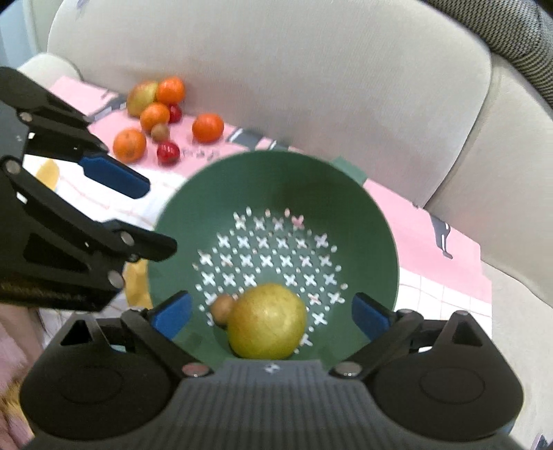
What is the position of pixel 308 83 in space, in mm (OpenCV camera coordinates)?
(50, -189, 291)

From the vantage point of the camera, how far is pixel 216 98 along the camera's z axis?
1.112 ft

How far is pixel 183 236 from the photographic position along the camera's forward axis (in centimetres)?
22.2

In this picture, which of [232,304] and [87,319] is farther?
[232,304]

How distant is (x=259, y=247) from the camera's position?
268mm

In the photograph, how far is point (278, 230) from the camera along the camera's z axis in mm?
277

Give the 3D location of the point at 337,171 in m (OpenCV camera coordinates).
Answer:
(0.059, -0.053, 0.217)

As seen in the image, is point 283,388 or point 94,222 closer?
point 283,388

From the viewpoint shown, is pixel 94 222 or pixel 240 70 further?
pixel 240 70

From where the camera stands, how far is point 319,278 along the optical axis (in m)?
0.261

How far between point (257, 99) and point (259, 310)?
27.5cm

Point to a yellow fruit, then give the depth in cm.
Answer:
[268, 322], 18.5 cm

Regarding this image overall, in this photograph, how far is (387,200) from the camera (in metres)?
0.319

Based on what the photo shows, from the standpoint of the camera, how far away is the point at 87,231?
0.262 feet

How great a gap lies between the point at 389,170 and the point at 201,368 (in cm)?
34.2

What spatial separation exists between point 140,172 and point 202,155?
0.081m

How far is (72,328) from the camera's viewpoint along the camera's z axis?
0.064 m

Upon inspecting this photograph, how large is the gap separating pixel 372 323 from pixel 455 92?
31.7 cm
